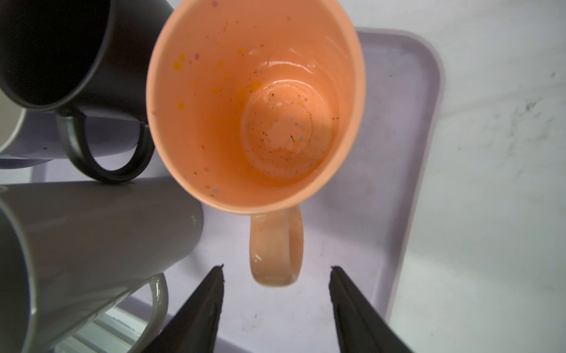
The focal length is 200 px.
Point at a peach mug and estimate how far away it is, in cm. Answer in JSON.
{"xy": [256, 75], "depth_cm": 13.4}
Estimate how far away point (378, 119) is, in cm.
15.1
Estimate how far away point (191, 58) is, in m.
0.095
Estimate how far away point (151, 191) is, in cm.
15.0
